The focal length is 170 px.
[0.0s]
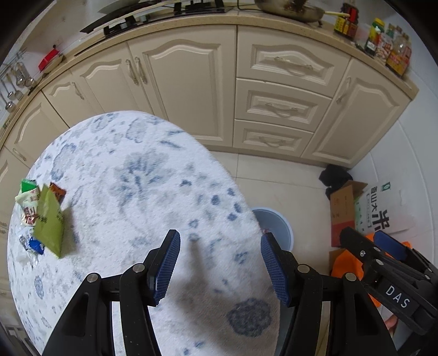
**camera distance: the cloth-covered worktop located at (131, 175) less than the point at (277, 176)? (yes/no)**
Yes.

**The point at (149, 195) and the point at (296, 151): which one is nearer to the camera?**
point at (149, 195)

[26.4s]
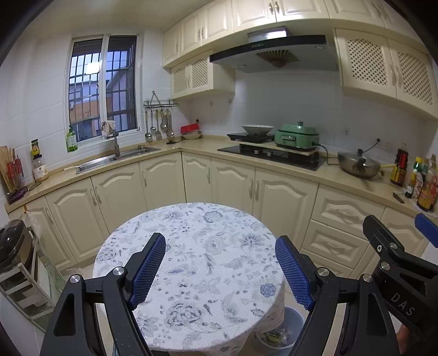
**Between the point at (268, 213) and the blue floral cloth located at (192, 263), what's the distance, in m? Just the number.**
0.781

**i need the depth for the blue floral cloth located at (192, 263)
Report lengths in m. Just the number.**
0.431

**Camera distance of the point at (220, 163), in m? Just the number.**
1.259

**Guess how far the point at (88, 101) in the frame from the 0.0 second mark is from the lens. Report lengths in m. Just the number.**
0.638

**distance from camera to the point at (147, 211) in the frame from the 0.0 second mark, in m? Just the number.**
0.156

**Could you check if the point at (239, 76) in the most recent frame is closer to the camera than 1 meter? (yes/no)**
No.

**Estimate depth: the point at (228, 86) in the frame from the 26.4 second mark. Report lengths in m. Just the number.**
1.471

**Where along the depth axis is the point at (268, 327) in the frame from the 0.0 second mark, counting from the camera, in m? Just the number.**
0.109

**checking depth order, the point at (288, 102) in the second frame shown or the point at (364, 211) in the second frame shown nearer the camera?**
point at (364, 211) in the second frame shown

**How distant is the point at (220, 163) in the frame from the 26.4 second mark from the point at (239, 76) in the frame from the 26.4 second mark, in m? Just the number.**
1.010

